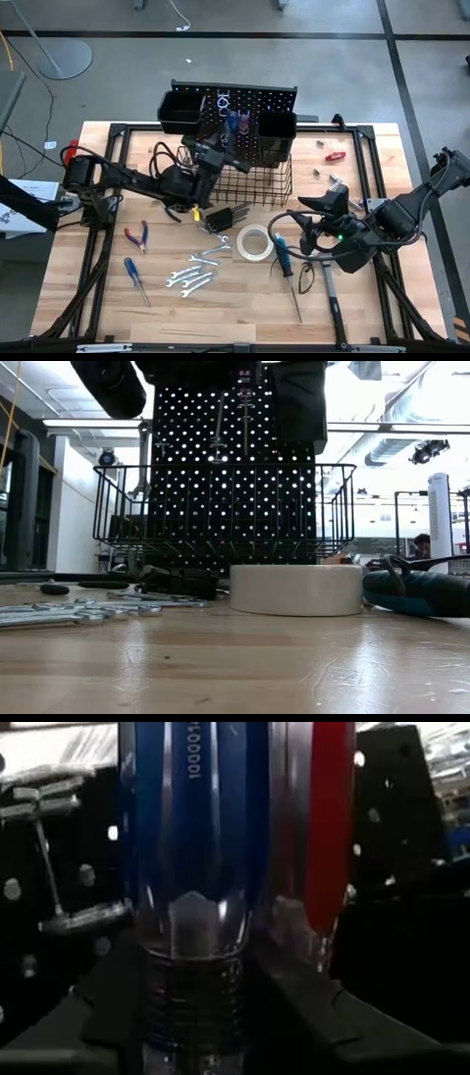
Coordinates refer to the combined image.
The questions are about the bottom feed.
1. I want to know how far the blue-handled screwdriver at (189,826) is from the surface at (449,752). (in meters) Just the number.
4.451
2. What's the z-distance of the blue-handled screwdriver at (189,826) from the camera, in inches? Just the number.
3.2
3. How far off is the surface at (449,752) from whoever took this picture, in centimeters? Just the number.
402.6
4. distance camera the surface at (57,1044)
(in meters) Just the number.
0.056
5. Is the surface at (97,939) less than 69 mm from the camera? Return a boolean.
False
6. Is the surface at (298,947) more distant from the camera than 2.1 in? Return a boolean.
True
